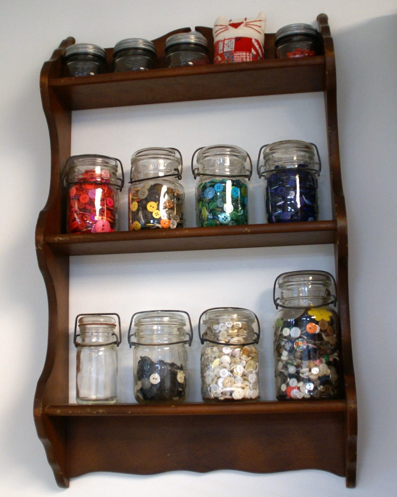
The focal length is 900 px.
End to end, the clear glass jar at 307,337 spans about 0.18 metres.
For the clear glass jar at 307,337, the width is 0.09 metres.
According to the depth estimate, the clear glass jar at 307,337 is 1.27 metres from the camera.
